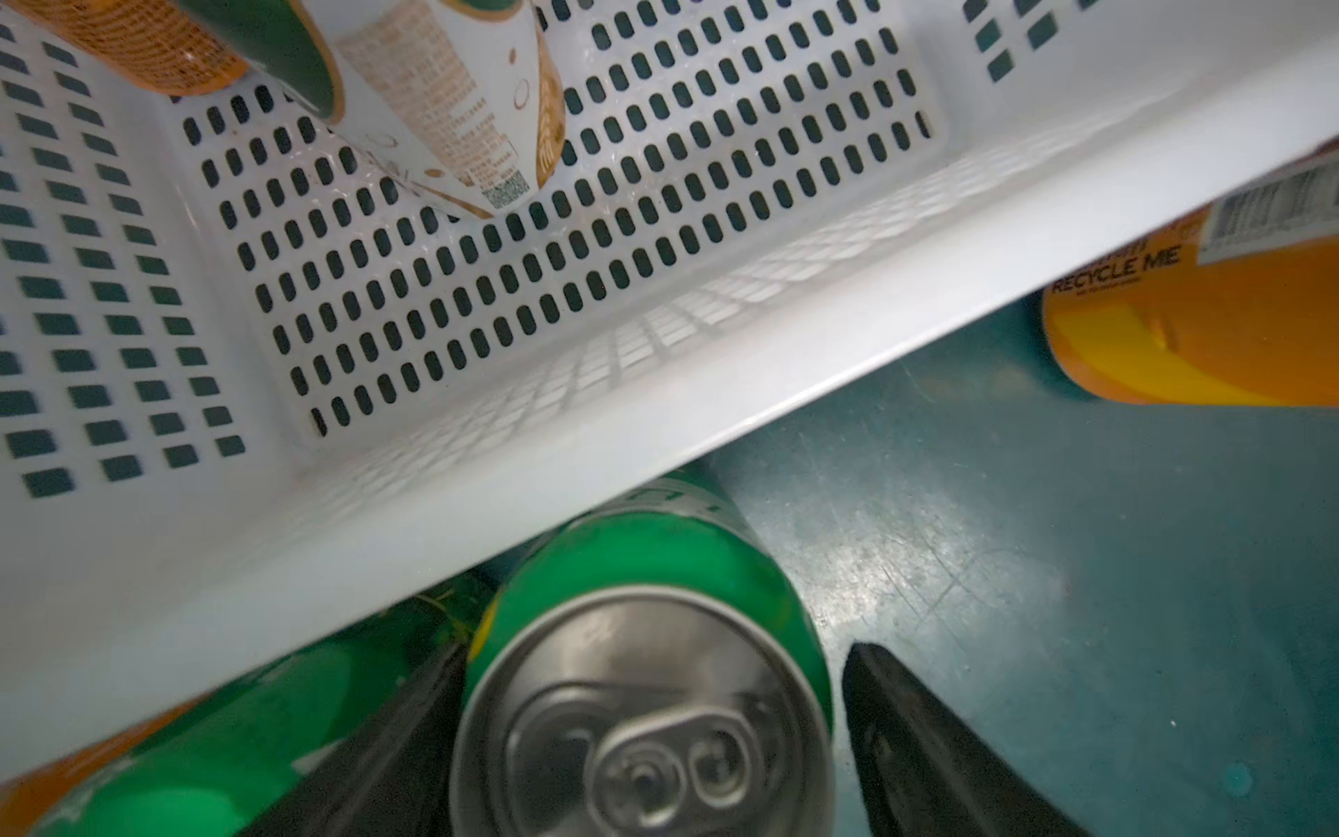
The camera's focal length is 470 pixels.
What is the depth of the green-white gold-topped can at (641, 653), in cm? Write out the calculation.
Physical size: about 5.7 cm
Edges: (471, 653), (821, 653)
Apparent size = 821 - 471 = 350 px
Depth = focal length * physical size / apparent size = 470 * 5.7 / 350 = 7.7 cm
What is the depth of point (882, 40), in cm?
16.7
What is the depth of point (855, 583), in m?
0.18
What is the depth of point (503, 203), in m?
0.16
